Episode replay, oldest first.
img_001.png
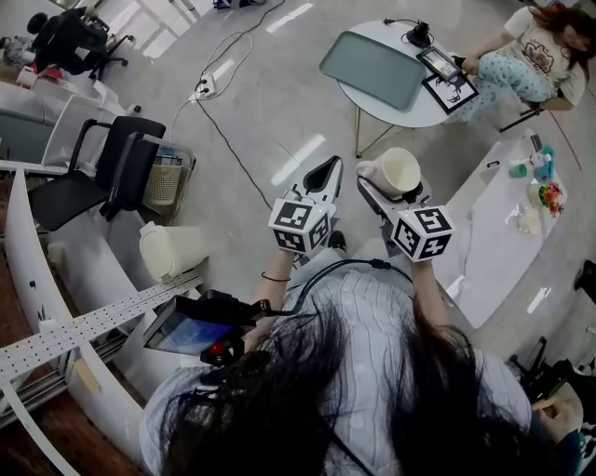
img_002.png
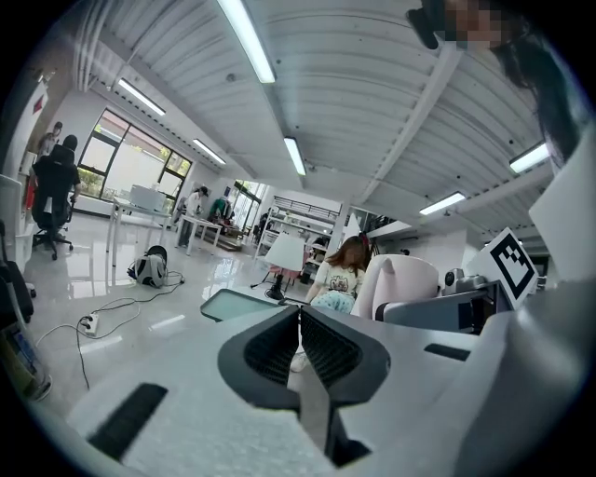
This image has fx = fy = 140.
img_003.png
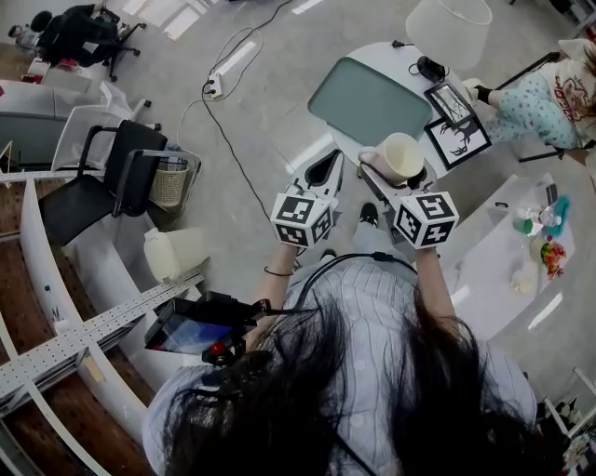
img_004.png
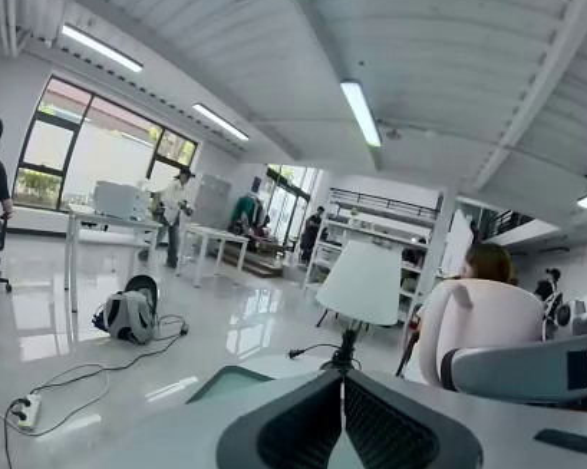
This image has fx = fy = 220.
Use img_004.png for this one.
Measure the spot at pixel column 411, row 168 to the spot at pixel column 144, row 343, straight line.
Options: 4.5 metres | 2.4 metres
4.5 metres
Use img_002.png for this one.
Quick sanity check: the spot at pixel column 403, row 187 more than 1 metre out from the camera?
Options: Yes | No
Yes
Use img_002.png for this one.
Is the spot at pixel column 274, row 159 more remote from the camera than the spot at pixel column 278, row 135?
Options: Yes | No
Yes
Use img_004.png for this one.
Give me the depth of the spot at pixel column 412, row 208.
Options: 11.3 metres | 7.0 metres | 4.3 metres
4.3 metres
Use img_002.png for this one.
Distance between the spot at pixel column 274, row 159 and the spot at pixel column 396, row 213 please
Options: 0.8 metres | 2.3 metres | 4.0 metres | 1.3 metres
4.0 metres
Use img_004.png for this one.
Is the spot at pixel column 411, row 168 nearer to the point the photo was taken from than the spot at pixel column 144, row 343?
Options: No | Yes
No
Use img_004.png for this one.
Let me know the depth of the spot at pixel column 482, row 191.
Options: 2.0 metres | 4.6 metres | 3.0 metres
3.0 metres
